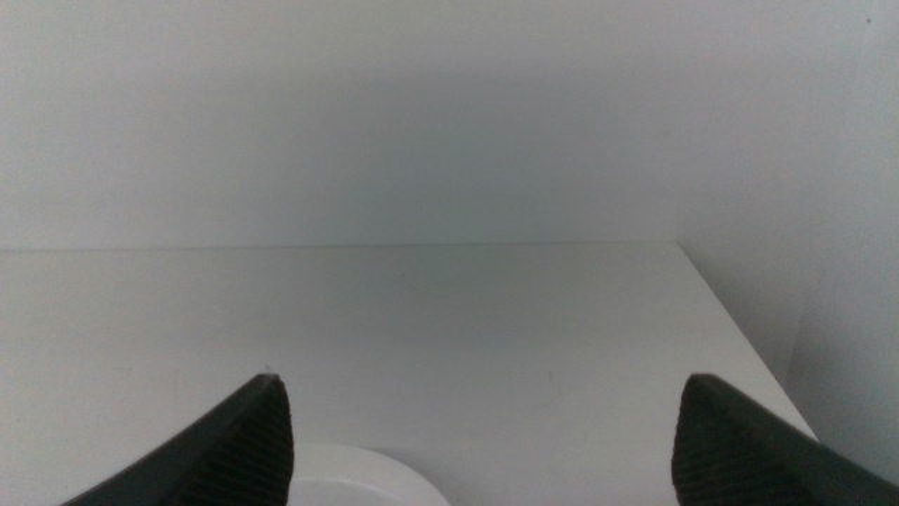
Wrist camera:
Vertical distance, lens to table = 27.9cm
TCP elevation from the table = 19.9cm
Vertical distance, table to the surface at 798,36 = 20.6cm
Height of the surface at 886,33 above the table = 21.2cm
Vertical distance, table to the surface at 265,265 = 0.0cm
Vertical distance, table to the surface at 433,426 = 0.0cm
